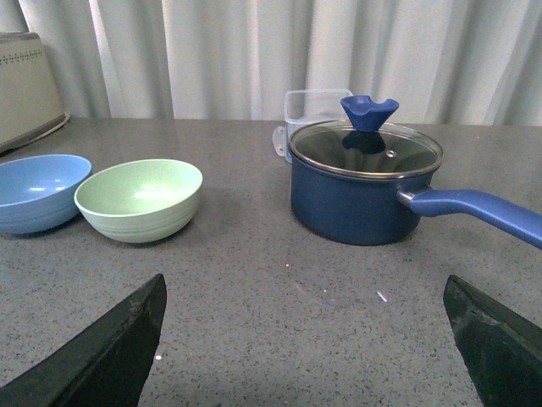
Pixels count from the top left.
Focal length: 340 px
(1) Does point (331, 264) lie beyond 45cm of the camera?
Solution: no
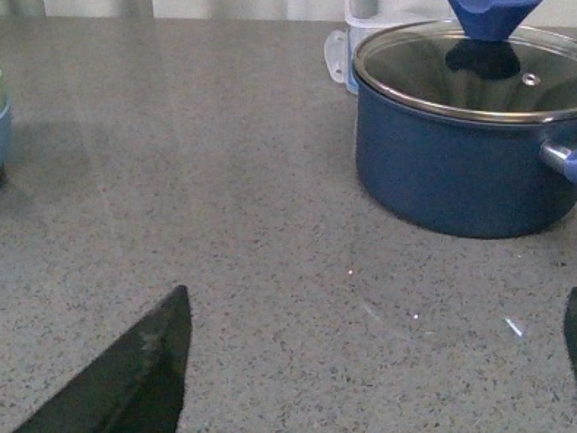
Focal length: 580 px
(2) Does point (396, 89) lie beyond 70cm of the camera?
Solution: no
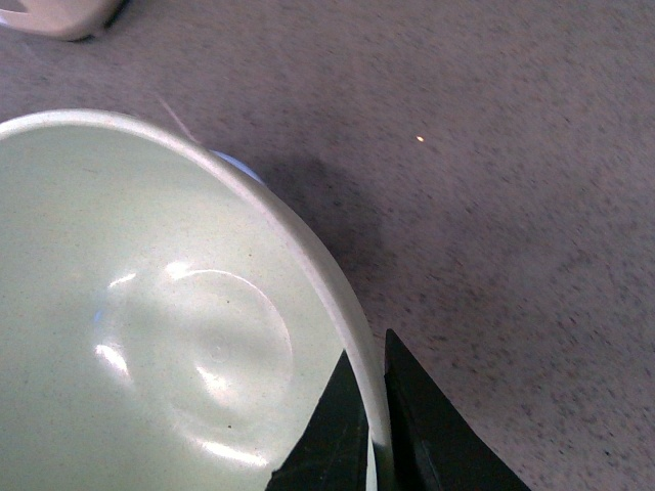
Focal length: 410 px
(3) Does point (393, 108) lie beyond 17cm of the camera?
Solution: yes
